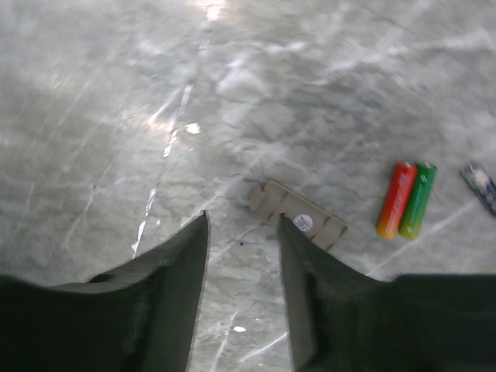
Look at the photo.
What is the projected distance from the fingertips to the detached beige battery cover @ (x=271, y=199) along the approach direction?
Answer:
The gripper's remaining advance to be level with the detached beige battery cover @ (x=271, y=199) is 2.4 cm.
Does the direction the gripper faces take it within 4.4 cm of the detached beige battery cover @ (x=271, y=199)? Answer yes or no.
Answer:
yes
